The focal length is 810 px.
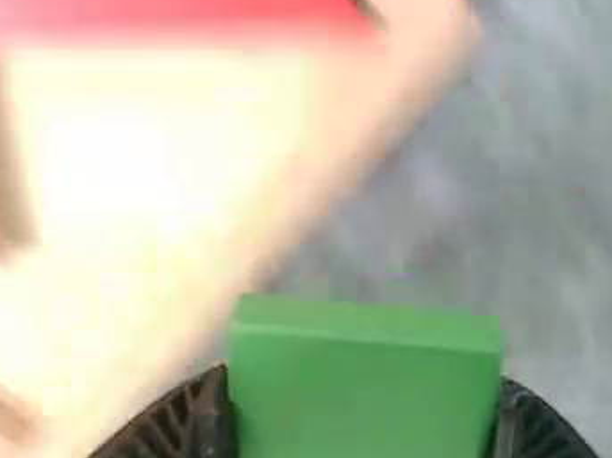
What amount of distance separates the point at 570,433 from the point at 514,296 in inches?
1.84

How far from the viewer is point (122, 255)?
0.149 m

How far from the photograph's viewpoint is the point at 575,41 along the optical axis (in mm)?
135

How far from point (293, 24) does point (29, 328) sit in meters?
0.078

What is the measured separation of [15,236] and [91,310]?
1.9 centimetres

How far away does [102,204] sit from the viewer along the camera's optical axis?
0.146 m

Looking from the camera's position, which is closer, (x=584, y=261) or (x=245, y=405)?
(x=245, y=405)

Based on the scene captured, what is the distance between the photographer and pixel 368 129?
13.3 cm

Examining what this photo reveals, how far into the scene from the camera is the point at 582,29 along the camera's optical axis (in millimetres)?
134

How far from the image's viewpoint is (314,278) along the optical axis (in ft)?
0.501

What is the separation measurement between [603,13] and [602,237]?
40mm

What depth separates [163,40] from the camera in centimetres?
12.9

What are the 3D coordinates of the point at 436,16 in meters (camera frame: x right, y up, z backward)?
(0.020, 0.032, -0.125)

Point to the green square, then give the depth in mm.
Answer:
(364, 378), 115 mm

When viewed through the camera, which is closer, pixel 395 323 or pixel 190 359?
pixel 395 323

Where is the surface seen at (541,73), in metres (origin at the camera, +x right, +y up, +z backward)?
(0.040, 0.026, -0.137)

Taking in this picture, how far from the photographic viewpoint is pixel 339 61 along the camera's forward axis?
0.131 meters
